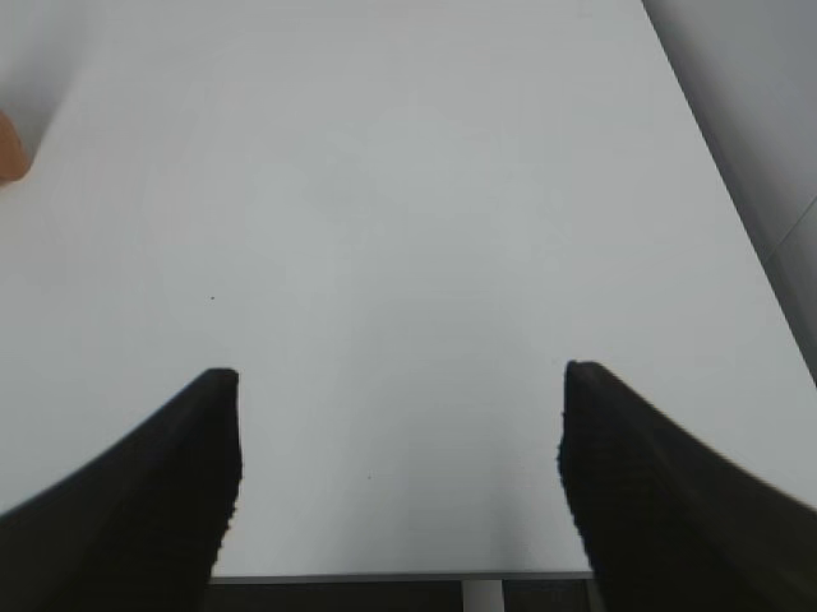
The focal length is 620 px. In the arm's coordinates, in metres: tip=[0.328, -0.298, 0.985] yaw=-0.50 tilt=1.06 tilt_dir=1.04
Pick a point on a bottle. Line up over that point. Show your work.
Bottle: pixel (10, 145)
Spot straight below the gripper: (368, 611)
Offset right in the image ≈ -0.255 m
Offset up in the image ≈ 0.289 m
Image right, in the arm's axes = (cos(yaw), sin(yaw)) = (cos(-0.50), sin(-0.50)) = (0.878, -0.479)
Image up, in the arm's axes = (-sin(yaw), cos(yaw)) = (0.479, 0.878)
Move = offset right × image right + offset up × image up = -0.255 × (0.878, -0.479) + 0.289 × (0.479, 0.878) = (-0.085, 0.376) m
Target = tip + move = (0.328, -0.298) + (-0.085, 0.376) = (0.243, 0.078) m
Distance to move = √((-0.085)² + 0.376²) = 0.385 m
Lined up before moving (within 0.02 m)? 0.385 ≥ 0.02, so no
